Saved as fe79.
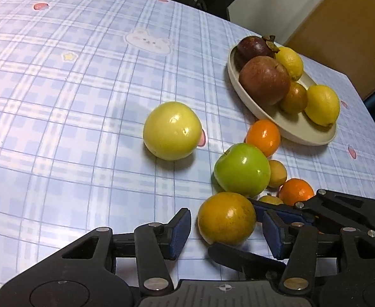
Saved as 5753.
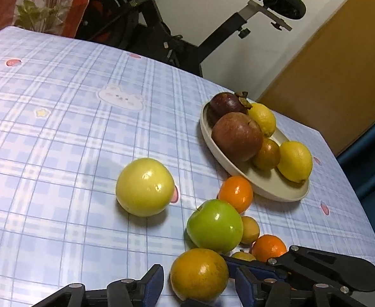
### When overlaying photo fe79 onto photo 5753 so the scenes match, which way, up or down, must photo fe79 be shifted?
down

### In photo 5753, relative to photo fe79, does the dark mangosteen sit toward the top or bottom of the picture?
bottom

